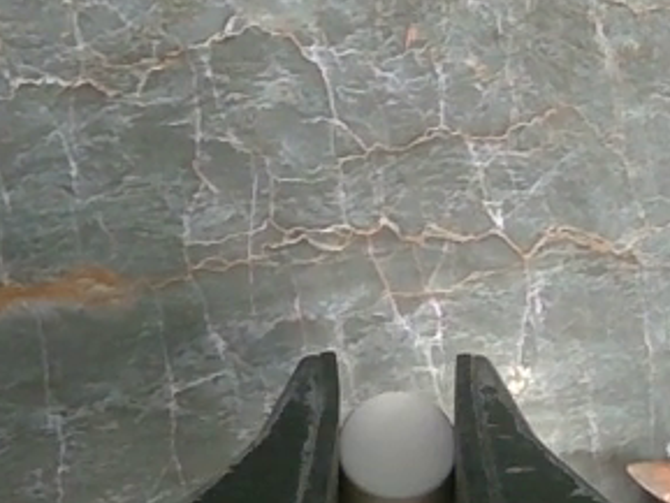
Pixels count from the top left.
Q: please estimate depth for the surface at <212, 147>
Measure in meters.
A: about 0.171 meters
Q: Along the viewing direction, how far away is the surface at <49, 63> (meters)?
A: about 0.160 meters
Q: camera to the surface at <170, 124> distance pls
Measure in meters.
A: about 0.168 meters
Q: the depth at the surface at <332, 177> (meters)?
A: about 0.181 meters
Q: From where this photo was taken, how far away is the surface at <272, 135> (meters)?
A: about 0.176 meters
